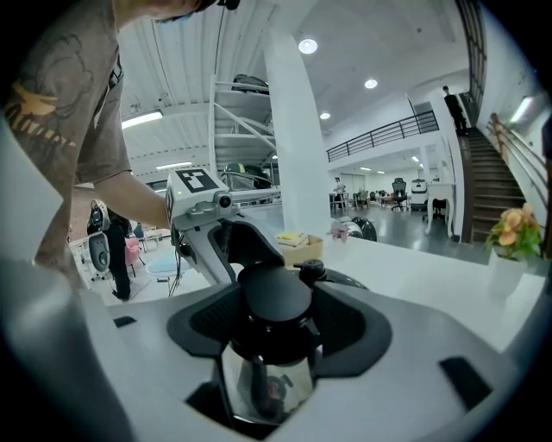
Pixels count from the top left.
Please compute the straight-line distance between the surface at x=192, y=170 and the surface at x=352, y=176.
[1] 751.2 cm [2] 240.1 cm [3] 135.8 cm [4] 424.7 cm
1
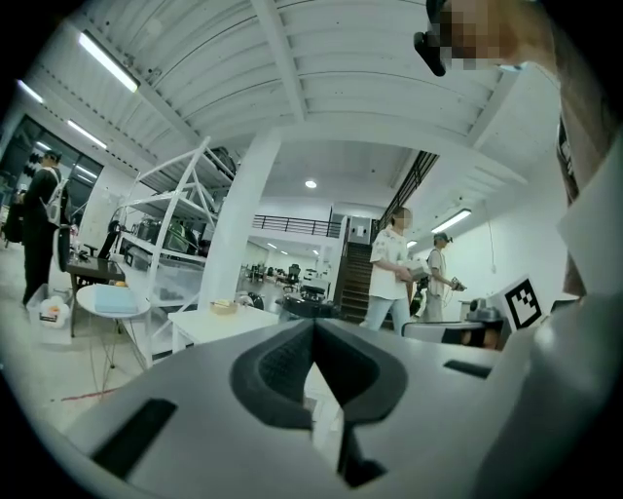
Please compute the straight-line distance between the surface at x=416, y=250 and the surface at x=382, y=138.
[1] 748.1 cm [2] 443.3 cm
2
